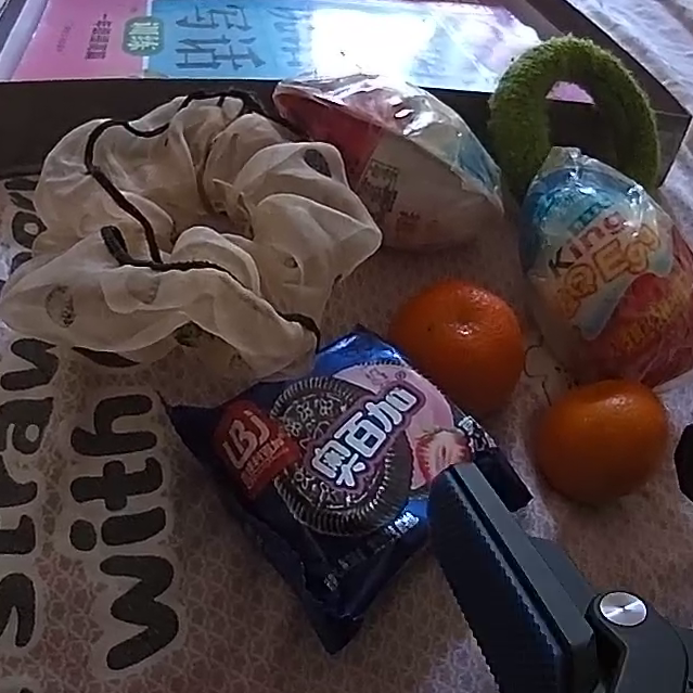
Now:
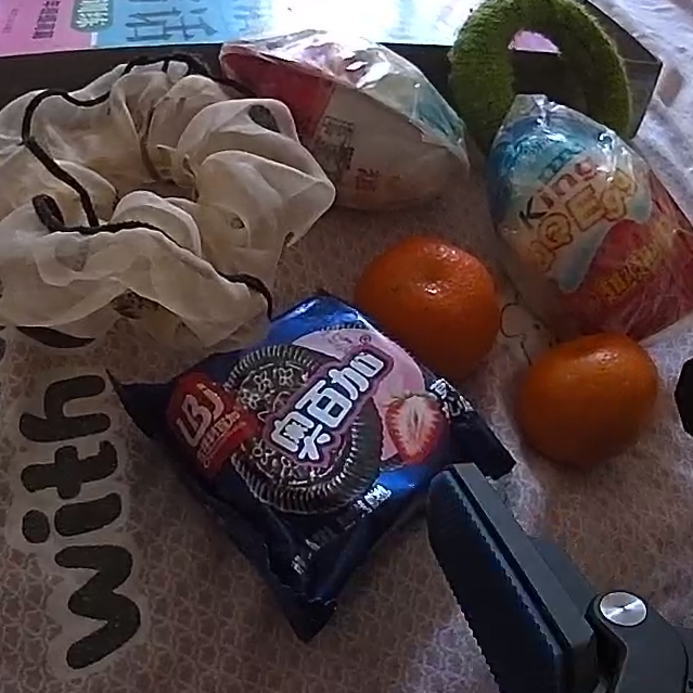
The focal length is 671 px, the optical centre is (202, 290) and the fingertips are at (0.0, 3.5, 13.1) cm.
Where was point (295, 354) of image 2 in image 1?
[335, 386]
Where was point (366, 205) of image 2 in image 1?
[404, 245]
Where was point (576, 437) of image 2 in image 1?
[589, 475]
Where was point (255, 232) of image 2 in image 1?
[307, 271]
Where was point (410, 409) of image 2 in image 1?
[439, 443]
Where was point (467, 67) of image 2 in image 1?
[506, 116]
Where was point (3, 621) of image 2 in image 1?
[49, 623]
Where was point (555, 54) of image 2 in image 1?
[590, 105]
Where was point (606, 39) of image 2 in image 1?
[639, 92]
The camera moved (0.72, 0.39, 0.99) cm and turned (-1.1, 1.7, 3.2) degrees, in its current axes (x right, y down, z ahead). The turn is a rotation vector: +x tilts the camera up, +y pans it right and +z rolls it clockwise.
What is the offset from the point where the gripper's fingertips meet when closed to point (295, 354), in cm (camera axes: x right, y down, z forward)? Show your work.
Match in image 1: (335, 386)
Lens distortion: small
With the camera's turn undone = (335, 386) rotated by (1.1, -1.7, -3.2) degrees = (319, 365)
Parallax in x = 319 - 295 = 24 px
Pixels from centre = 319 - 202 = 117 px
Depth = (focal length · move right - pixels from centre · move ahead) / parallax = (671 · 0.72 - 117 · 0.99) / 24 = (483.12 - 115.83) / 24 = 367.29 / 24 = 15.3 cm
Right of the camera = (x - centre x) · depth / focal length = (295 - 202) · 15.3 / 671 = 2.1 cm
Down from the camera = (y - centre y) · depth / focal length = (354 - 290) · 15.3 / 671 = 1.5 cm
From the fingertips = (right, down, depth) - fingertips = (2.1, 1.5, 15.3) - (0.0, 3.5, 13.1) = (2.1, -2.0, 2.2) cm
Would the fingertips close on that exact spot? no
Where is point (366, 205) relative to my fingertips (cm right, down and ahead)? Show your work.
Match in image 1: (404, 245)
Lens distortion: small
With the camera's turn undone = (404, 245) rotated by (1.1, -1.7, -3.2) degrees = (380, 222)
Parallax in y = 222 - 205 = 17 px
Pixels from centre = 222 - 290 = -68 px
Depth = (focal length · move down - pixels from centre · move ahead) / parallax = (671 · 0.39 - (-68) · 0.99) / 17 = (261.69 - (-67.32)) / 17 = 329.01 / 17 = 19.4 cm
Right of the camera ≈ 4.9 cm
Down from the camera ≈ -2.5 cm
From the fingertips = (right, down, depth) - fingertips = (4.9, -2.5, 19.4) - (0.0, 3.5, 13.1) = (4.9, -6.0, 6.3) cm
Would the fingertips close on that exact spot? no
